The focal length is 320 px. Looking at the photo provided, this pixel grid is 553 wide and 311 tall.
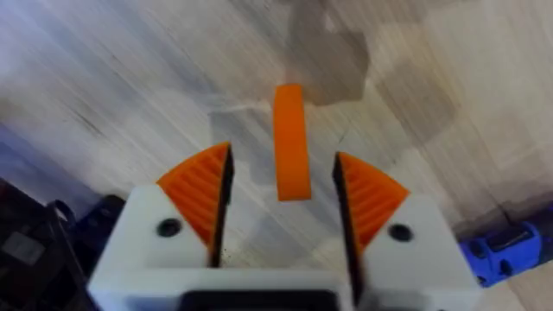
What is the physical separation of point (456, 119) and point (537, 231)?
0.13m

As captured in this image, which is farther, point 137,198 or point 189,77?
point 189,77

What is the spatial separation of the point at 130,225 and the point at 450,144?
244mm

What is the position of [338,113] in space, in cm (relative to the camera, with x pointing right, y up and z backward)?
(4.6, 3.0, -25.1)

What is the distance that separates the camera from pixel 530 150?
0.862 feet

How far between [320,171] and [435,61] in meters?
0.12

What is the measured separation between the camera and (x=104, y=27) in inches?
8.80

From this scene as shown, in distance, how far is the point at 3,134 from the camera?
26.5cm

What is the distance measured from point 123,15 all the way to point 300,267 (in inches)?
10.92

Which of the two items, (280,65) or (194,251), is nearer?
(194,251)

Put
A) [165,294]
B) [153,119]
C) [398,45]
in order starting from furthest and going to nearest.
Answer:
[153,119]
[398,45]
[165,294]

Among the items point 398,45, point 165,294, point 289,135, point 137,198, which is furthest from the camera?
point 398,45

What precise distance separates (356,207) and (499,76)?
0.17 meters

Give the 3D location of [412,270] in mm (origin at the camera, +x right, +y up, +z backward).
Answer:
(52, -47, -123)

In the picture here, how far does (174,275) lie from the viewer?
0.381 ft

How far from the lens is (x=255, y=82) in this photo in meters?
0.24

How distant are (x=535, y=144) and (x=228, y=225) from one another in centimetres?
27.6

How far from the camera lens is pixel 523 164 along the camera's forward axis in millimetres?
269

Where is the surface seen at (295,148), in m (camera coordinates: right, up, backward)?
(0.010, 0.002, -0.192)

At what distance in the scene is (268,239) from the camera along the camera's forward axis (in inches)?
12.39

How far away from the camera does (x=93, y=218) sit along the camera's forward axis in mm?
285

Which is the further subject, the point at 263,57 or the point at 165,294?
the point at 263,57

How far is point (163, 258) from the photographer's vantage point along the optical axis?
0.414 ft
